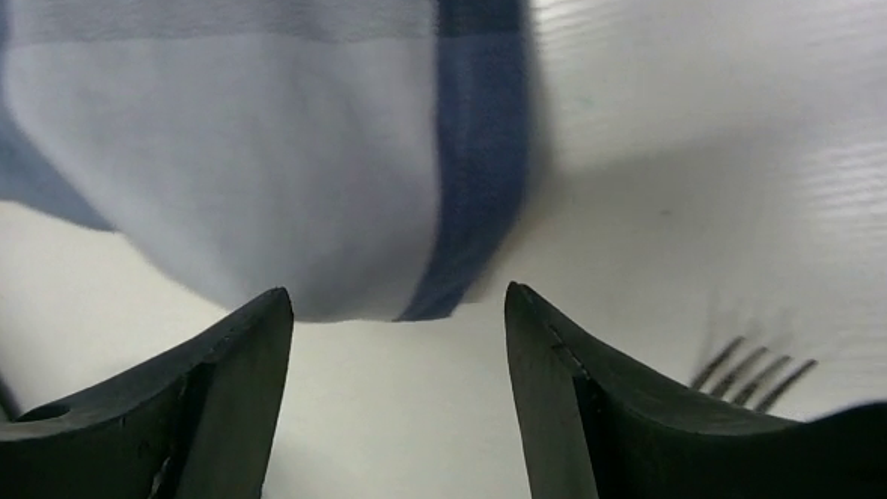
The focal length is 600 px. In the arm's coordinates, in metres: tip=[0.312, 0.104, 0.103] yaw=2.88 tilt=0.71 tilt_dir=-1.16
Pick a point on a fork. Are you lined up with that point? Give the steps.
Fork: pixel (735, 368)
Where the gripper would land, going straight down: (487, 227)
Error right in the picture ≈ 0.080 m
Error up in the picture ≈ -0.043 m
Picture right, in the arm's axes = (cos(yaw), sin(yaw)) = (cos(2.88), sin(2.88)) = (-0.966, 0.259)
Picture up, in the arm's axes = (-sin(yaw), cos(yaw)) = (-0.259, -0.966)
Move = error right * picture right + error up * picture up = 0.080 * (-0.966, 0.259) + (-0.043) * (-0.259, -0.966) = (-0.066, 0.062) m
Goal = tip + move = (0.312, 0.104) + (-0.066, 0.062) = (0.246, 0.166) m
Length of the move = sqrt((-0.066)^2 + 0.062^2) = 0.091 m
Lined up (within 0.02 m)? 0.091 >= 0.02, so no
